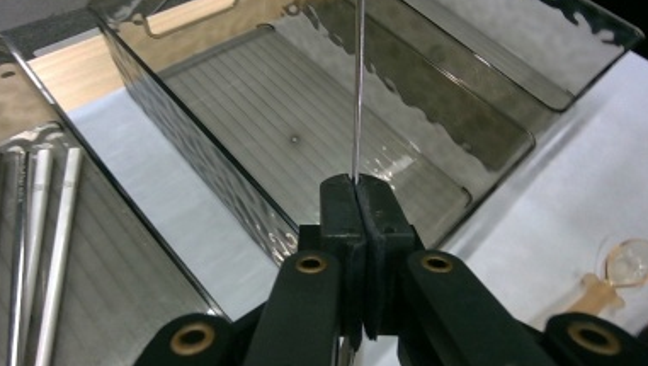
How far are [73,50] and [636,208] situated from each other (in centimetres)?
49.7

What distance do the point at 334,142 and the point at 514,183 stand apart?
0.15 metres

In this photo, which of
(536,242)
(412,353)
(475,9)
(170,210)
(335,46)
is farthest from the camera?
(475,9)

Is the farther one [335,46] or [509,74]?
[509,74]

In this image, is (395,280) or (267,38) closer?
(395,280)

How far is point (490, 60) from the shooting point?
0.38 m

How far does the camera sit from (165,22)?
288mm

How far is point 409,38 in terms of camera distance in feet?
0.95

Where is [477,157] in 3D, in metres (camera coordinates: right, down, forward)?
(0.109, -0.018, 0.263)

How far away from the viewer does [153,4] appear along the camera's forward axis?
0.27m

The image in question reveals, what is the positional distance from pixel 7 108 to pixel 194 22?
0.15 m

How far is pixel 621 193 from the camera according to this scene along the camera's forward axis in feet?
1.02

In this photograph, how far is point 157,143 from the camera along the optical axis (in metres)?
0.28

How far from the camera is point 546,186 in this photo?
11.96 inches

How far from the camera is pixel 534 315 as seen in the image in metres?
0.24

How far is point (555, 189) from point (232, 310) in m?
0.27

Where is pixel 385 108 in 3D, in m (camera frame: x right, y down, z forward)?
(0.051, -0.062, 0.307)
